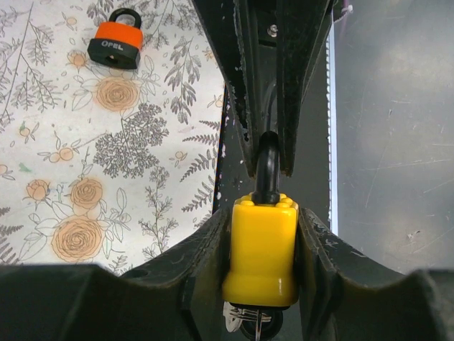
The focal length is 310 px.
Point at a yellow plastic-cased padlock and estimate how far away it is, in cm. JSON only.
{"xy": [259, 284], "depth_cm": 10.5}
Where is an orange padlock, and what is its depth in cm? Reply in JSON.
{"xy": [116, 44], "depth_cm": 30.4}
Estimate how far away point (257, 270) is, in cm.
10.6
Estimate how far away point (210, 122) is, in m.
0.330
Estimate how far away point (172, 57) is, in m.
0.342
